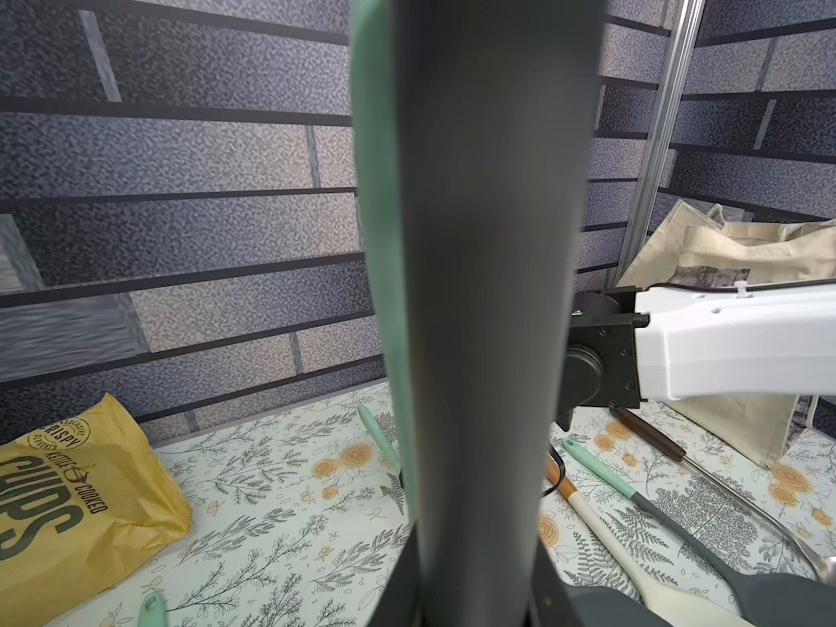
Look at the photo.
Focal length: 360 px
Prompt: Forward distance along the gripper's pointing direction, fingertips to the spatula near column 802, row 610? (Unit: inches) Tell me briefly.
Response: Still 4.8 inches.

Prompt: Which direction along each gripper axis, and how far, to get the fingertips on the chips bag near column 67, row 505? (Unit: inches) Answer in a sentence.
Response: Move the gripper 14.3 inches to the left, 7.9 inches down and 6.2 inches forward.

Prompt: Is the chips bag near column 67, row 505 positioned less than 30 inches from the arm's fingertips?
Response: Yes

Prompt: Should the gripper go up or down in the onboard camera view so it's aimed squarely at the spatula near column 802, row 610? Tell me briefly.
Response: Down, as the camera sees it.

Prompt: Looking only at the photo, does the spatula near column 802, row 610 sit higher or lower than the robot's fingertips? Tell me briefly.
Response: In the photo, the spatula near column 802, row 610 appears lower than the robot's fingertips.

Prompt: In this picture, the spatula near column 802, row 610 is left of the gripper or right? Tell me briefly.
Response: Looks like right.

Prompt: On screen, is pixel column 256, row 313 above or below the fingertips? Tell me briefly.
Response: Pixel column 256, row 313 appears above the fingertips in the 2D image.

